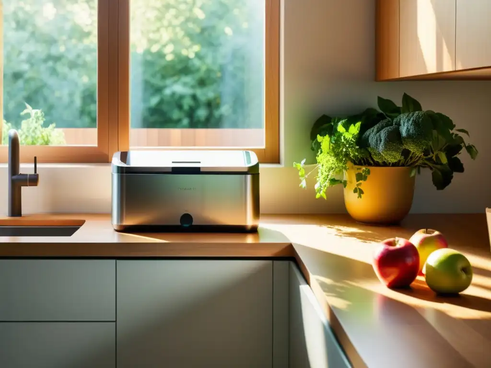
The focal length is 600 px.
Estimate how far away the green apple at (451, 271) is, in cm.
118.1
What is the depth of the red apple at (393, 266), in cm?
123.2
